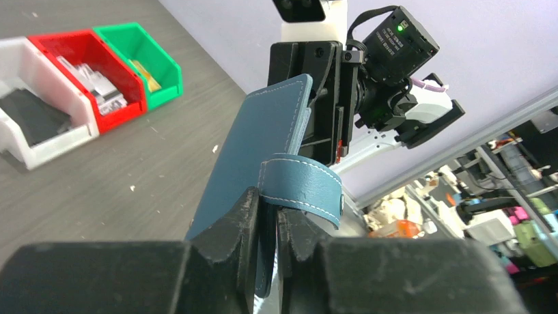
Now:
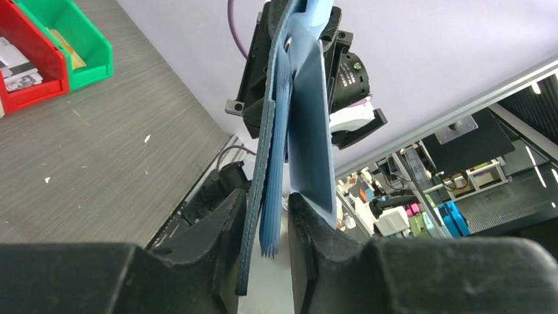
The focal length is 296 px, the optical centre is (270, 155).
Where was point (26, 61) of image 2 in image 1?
[114, 88]
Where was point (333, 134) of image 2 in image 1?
[399, 130]
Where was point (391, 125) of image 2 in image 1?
[472, 115]
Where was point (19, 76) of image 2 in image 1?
[109, 102]
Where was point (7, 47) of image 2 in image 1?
[100, 79]
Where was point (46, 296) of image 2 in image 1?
on the gripper
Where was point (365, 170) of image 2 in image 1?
[444, 169]
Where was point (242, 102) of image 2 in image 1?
hidden
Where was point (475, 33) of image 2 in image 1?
out of view
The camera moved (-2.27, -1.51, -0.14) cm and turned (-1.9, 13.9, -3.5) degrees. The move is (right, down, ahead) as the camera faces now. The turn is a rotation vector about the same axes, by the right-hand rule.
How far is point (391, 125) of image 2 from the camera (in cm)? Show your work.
Same point in image 1: (472, 115)
Lens distortion: small
Without the rotation = (472, 115) rotated by (1.9, -13.9, 3.5) degrees = (383, 119)
Shift in x = 383 - 391 = -8 px, too small to triangulate
Depth by eye ≈ 86.4 cm
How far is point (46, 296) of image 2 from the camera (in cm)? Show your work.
Same point in image 1: it moves with the camera, so can't triangulate
Depth by eye ≈ 3.0 cm
